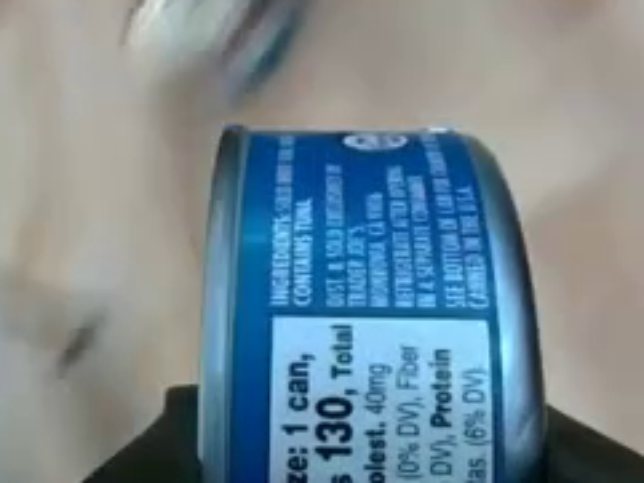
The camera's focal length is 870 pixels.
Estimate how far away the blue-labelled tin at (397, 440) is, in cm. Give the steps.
Actual size ≈ 3.3 cm
Endpoints: (201, 440), (541, 440)
Size in pixels = 541 - 201 = 340 px
Distance = focal length × actual size / size in pixels = 870 × 3.3 / 340 = 8.4 cm
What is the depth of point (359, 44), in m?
0.45
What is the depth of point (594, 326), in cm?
34.4
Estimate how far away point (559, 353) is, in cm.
34.9
